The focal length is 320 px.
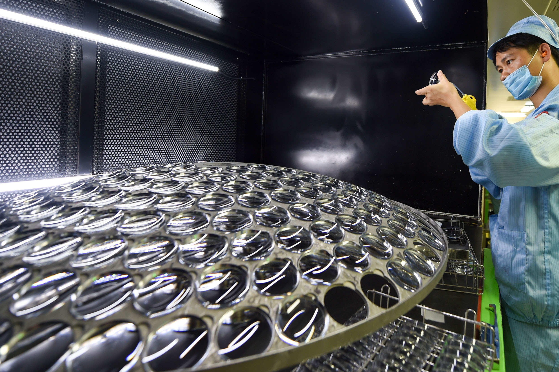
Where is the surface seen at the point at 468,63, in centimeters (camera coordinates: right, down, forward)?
(113, -73, 183)

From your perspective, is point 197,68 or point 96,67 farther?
point 197,68

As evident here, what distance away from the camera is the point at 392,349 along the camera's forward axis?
0.79m

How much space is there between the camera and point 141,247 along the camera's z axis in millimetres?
554

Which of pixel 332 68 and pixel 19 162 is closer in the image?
pixel 19 162

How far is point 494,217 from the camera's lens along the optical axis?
1.43 meters

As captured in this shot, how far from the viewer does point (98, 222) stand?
618mm

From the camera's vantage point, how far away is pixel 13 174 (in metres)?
1.18

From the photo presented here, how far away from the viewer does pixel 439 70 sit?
1635 millimetres

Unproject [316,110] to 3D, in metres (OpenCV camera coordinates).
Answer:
(0.27, -0.55, 2.26)

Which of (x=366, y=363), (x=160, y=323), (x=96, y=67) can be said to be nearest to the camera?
(x=160, y=323)

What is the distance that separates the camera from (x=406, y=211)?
104 centimetres

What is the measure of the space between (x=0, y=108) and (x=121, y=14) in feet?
2.19

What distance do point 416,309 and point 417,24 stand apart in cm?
135

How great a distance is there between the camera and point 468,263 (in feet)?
4.38

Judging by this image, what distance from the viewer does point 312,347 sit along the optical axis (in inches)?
17.2

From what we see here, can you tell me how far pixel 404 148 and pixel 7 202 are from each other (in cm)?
196

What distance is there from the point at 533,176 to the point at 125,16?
1784 millimetres

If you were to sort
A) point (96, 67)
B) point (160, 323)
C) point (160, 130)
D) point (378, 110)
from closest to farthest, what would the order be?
1. point (160, 323)
2. point (96, 67)
3. point (160, 130)
4. point (378, 110)

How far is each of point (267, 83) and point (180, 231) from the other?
6.54ft

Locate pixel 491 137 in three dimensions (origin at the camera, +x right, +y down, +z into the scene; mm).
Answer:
(679, -157, 990)

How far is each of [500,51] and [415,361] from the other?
1.40 metres

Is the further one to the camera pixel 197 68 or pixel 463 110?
pixel 197 68
